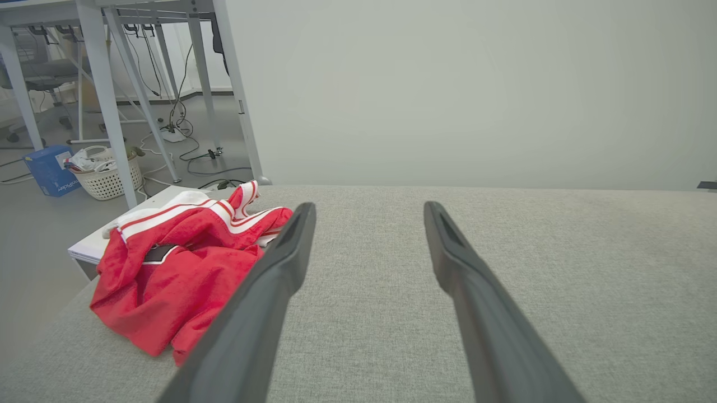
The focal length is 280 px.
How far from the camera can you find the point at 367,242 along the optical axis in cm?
34.0

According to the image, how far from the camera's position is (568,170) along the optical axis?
0.652 m

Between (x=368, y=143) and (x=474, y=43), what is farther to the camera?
(x=368, y=143)

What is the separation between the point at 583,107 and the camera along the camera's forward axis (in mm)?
576

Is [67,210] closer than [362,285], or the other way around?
[362,285]

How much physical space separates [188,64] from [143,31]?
65.6 cm

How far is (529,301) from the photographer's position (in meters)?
0.262

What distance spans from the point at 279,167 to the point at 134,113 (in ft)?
7.803

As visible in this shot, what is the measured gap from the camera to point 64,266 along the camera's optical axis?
0.828 metres

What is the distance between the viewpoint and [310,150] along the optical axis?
713mm

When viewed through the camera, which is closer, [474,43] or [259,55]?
[474,43]

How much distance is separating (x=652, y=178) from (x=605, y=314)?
25.33 inches

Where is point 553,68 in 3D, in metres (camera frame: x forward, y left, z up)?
(0.544, -0.398, 0.254)

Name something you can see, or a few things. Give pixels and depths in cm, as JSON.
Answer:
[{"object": "garment", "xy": [179, 268], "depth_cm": 24.7}, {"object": "laundry basket", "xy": [106, 173], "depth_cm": 110.5}]

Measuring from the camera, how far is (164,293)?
0.744 feet

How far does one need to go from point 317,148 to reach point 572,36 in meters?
0.587

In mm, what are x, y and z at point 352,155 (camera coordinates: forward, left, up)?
(705, 15, 96)

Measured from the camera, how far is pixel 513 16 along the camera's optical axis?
507 millimetres
